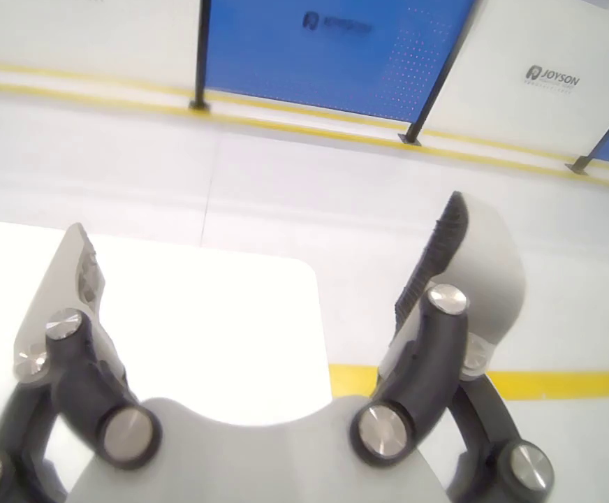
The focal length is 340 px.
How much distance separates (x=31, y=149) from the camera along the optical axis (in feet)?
4.511

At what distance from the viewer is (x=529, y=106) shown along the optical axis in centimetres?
227.5

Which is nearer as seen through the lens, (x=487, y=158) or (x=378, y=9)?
(x=378, y=9)

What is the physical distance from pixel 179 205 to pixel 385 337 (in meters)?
0.956

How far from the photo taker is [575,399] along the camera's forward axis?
125.7 cm

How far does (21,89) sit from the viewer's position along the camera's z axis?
1622 millimetres

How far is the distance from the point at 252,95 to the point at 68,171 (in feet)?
3.762

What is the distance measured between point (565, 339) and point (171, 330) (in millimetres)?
1587

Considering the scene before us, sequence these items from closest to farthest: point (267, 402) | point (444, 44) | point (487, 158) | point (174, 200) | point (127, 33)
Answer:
point (267, 402)
point (174, 200)
point (127, 33)
point (444, 44)
point (487, 158)

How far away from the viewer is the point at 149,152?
154.7 cm

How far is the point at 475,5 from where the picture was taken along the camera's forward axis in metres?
1.752

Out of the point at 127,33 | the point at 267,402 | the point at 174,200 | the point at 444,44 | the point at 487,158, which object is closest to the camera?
the point at 267,402

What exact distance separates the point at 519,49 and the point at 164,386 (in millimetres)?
2563

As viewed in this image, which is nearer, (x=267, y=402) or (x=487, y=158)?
(x=267, y=402)

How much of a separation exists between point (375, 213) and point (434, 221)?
0.311 m

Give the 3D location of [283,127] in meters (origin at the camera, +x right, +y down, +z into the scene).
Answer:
(-0.132, -0.741, 1.956)

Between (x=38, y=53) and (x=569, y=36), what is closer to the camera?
(x=38, y=53)

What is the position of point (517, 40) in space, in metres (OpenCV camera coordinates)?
(1.274, -1.246, 1.928)

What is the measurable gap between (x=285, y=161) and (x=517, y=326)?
4.074ft

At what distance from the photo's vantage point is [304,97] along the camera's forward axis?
6.678 ft

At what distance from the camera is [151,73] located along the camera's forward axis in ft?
5.963

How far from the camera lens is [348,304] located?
1.274m

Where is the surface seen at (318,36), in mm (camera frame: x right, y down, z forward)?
(82, -1209, 1773)
